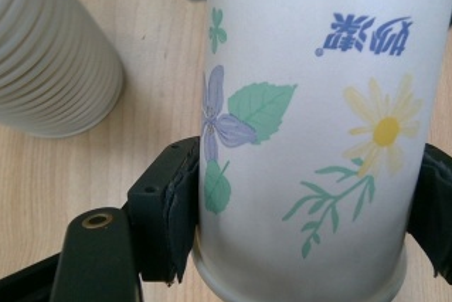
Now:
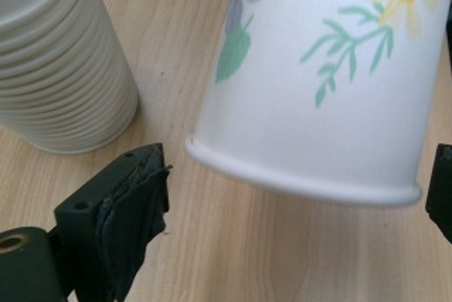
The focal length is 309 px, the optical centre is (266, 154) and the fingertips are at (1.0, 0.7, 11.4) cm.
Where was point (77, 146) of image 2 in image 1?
[69, 129]
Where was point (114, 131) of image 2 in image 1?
[103, 108]
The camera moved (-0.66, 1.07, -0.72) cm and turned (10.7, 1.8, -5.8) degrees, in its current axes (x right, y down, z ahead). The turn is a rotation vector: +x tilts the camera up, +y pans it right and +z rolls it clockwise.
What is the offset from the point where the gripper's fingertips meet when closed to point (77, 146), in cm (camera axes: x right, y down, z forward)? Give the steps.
Same point in image 1: (69, 129)
Lens distortion: small
With the camera's turn undone = (69, 129) rotated by (-10.7, -1.8, 5.8) degrees = (57, 166)
Shift in x = 57 - 77 = -20 px
Pixels from centre = 57 - 266 = -209 px
Depth = (focal length * move right - pixels from centre * move ahead) / shift = (309 * (-0.66) - (-209) * (-0.72)) / (-20) = (-203.94 - 150.48) / (-20) = -354.42 / (-20) = 17.7 cm
Right of the camera = (x - centre x) * depth / focal length = (77 - 266) * 17.7 / 309 = -10.8 cm
Down from the camera = (y - centre y) * depth / focal length = (146 - 154) * 17.7 / 309 = -0.5 cm
Offset = (right, down, depth) - fingertips = (-10.8, -0.5, 17.7) - (1.0, 0.7, 11.4) = (-11.8, -1.2, 6.3) cm
Between the fingers? no
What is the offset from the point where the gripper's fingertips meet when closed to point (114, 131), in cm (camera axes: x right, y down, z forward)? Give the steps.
Same point in image 1: (103, 108)
Lens distortion: small
With the camera's turn undone = (103, 108) rotated by (-10.7, -1.8, 5.8) degrees = (96, 149)
Shift in x = 96 - 114 = -18 px
Pixels from centre = 96 - 266 = -170 px
Depth = (focal length * move right - pixels from centre * move ahead) / shift = (309 * (-0.66) - (-170) * (-0.72)) / (-18) = (-203.94 - 122.4) / (-18) = -326.34 / (-18) = 18.1 cm
Right of the camera = (x - centre x) * depth / focal length = (114 - 266) * 18.1 / 309 = -8.9 cm
Down from the camera = (y - centre y) * depth / focal length = (131 - 154) * 18.1 / 309 = -1.3 cm
Offset = (right, down, depth) - fingertips = (-8.9, -1.3, 18.1) - (1.0, 0.7, 11.4) = (-9.9, -2.0, 6.7) cm
Between the fingers? no
